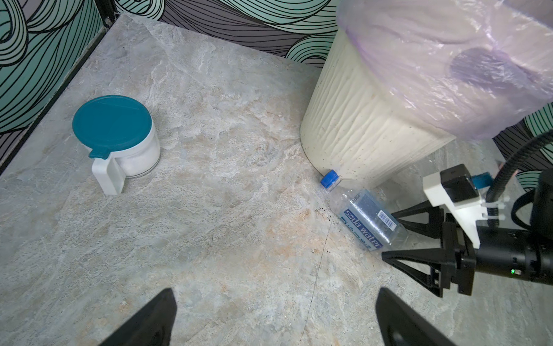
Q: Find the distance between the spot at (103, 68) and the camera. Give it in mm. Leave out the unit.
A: 405
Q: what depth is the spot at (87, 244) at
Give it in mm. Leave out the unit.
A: 266
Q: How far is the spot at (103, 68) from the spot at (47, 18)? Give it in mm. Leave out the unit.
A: 105
